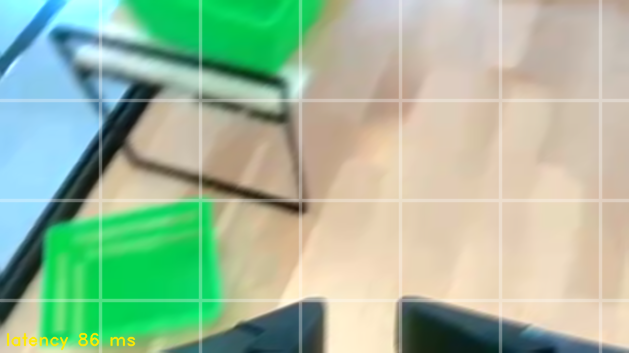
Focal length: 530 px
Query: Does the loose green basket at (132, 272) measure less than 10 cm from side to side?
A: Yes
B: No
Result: B: No
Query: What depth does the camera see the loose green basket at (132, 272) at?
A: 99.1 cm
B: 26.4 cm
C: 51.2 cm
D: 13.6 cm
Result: C: 51.2 cm
